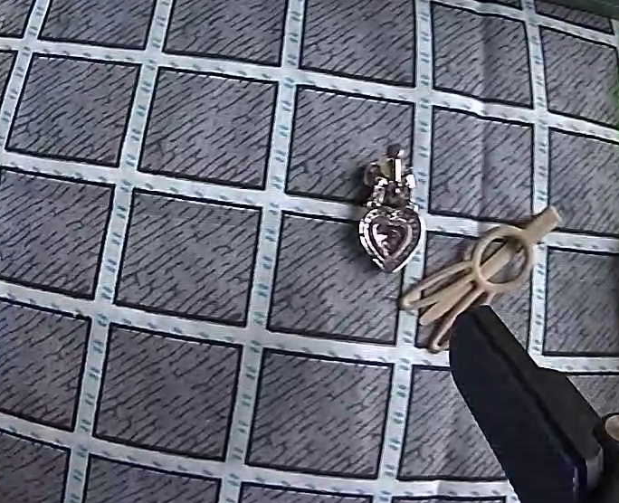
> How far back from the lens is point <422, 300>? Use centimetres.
Roughly 16.1 cm
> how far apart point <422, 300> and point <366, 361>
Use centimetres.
Roughly 2.3 cm
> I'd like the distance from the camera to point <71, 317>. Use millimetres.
Roughly 148 mm
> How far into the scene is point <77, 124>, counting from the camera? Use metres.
Roughly 0.155 m
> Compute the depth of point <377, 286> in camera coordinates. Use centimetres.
Roughly 16.1 cm
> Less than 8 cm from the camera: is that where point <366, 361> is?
No
